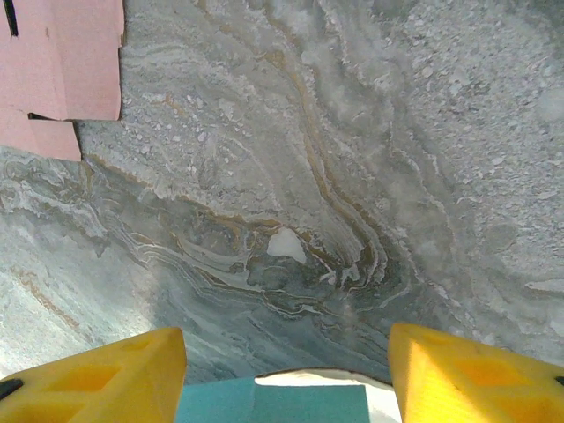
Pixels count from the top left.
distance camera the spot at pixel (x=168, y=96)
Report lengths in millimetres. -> 181 mm
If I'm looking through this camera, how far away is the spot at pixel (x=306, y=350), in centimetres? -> 19.3 cm
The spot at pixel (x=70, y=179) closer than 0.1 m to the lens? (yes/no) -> no
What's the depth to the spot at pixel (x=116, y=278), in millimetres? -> 229 mm
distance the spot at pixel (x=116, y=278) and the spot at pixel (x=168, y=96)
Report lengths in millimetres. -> 127 mm
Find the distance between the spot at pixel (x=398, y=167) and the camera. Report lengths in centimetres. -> 15.2 cm
